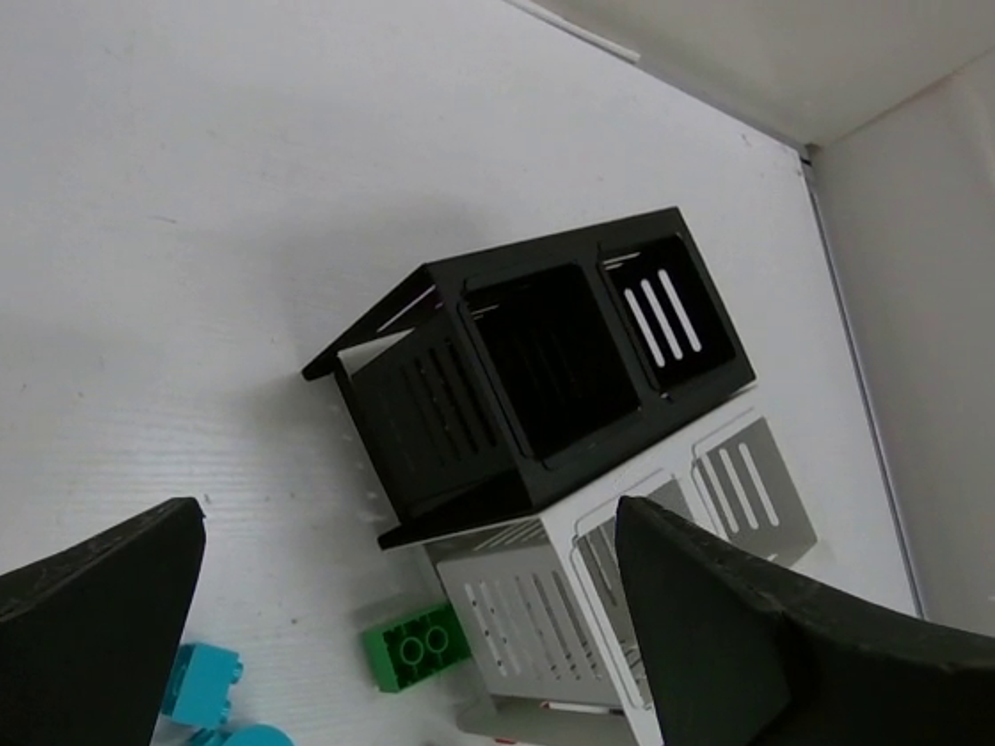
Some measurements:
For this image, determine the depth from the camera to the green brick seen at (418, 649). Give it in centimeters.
about 35.3 centimeters
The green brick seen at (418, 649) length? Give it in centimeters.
about 5.1 centimeters
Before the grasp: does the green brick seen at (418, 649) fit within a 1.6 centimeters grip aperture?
no
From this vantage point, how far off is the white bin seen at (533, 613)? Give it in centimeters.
about 31.4 centimeters
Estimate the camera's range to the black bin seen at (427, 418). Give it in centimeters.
about 32.5 centimeters
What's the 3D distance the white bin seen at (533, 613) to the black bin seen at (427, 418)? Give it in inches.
about 4.0 inches
